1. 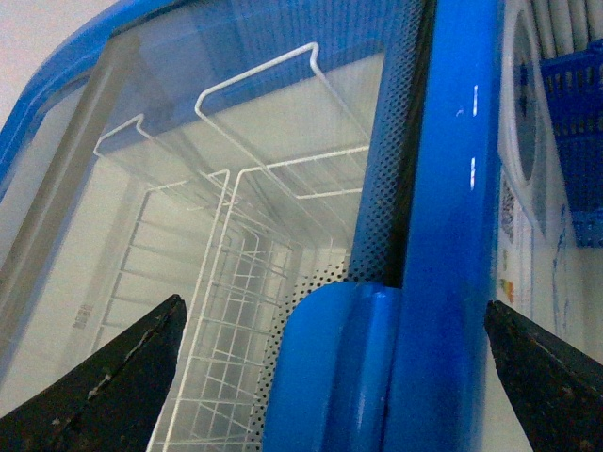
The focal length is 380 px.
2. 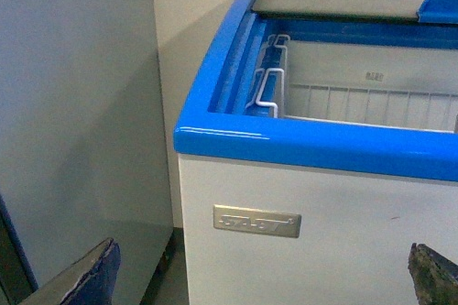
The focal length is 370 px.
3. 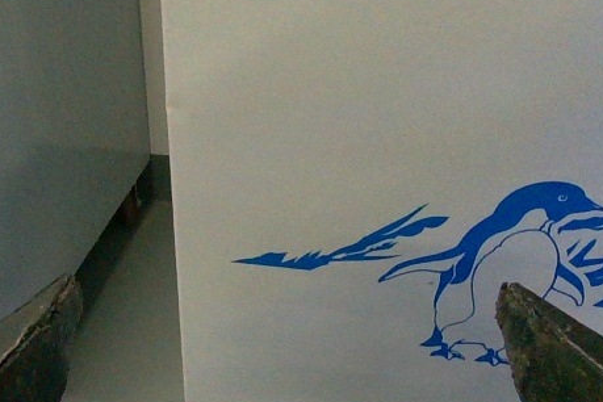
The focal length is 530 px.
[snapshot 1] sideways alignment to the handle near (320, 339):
Left 0.2 centimeters
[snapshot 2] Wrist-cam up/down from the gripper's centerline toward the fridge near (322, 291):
Down
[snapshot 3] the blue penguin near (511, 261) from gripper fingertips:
22.8 centimeters
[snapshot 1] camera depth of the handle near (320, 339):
12.6 centimeters
